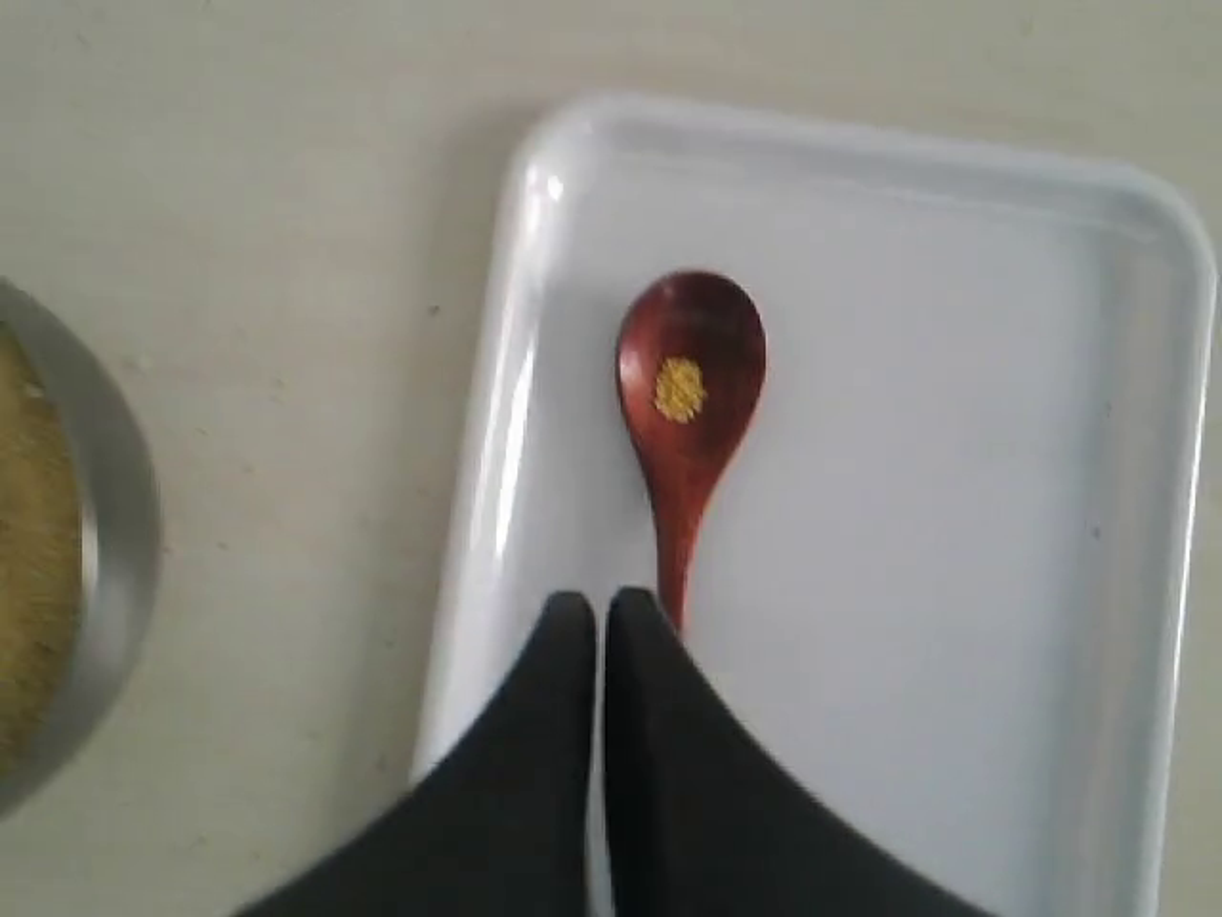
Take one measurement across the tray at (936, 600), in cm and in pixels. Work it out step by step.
Real size: about 19.9 cm
Edge pixels: (464, 454), (1186, 558)
Size in the image = sqrt((1186 - 464)^2 + (558 - 454)^2) = 729 px
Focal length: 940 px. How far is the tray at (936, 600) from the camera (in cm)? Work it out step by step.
Depth = focal length * real size / size in the image = 940 * 19.9 / 729 = 25.7 cm
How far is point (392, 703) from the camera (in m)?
0.269
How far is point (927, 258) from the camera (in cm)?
27.1
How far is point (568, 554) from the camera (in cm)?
26.9
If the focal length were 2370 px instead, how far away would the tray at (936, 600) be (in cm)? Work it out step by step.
Depth = focal length * real size / size in the image = 2370 * 19.9 / 729 = 64.7 cm
